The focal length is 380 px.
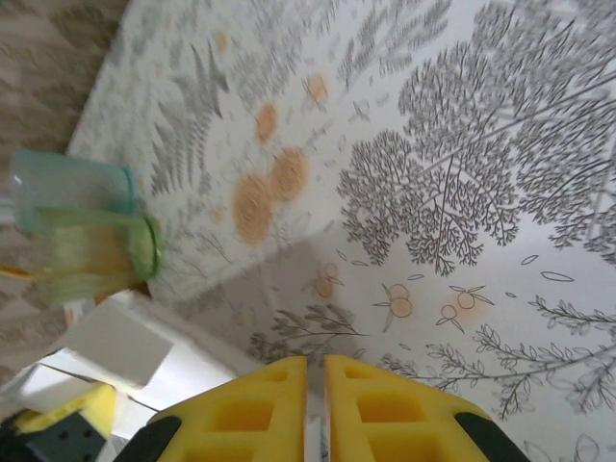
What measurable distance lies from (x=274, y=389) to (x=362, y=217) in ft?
0.390

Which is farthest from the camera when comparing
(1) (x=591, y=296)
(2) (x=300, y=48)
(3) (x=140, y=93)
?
(3) (x=140, y=93)

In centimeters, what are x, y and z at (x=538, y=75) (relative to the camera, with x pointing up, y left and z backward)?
(5.2, -7.6, -12.5)

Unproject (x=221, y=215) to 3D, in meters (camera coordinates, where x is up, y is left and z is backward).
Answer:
(0.011, 0.065, -0.273)

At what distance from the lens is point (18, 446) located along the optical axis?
0.815ft

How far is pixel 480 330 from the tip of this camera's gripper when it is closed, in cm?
8.1

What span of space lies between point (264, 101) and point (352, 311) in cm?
13.7

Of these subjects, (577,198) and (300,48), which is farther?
(300,48)

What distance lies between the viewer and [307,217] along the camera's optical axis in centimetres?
20.8

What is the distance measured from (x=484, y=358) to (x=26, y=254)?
2.863 ft

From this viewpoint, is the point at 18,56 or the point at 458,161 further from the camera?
the point at 18,56

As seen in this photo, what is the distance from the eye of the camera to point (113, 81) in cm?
42.7

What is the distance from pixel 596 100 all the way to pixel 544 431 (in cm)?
11.1

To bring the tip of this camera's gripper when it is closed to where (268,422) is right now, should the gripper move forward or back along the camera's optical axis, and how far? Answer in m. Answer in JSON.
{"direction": "back", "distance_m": 0.020}

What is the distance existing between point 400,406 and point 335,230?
127mm

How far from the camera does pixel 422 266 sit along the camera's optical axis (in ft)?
0.524

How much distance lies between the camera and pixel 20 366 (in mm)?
682

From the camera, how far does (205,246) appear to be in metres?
0.292

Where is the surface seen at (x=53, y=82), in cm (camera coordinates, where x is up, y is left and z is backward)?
(19.3, 33.4, -48.2)

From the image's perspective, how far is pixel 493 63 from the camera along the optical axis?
0.135m

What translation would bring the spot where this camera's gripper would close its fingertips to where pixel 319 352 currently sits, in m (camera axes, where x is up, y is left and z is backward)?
(-0.032, -0.003, -0.114)

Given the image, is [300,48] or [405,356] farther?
[300,48]

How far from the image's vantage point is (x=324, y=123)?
0.642ft

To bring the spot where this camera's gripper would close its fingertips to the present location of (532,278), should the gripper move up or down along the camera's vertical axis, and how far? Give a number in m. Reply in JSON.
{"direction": "up", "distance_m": 0.019}

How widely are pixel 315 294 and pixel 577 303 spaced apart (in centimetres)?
12.2

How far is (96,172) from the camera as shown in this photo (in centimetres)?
37.2

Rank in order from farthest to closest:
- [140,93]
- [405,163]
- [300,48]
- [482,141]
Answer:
[140,93]
[300,48]
[405,163]
[482,141]
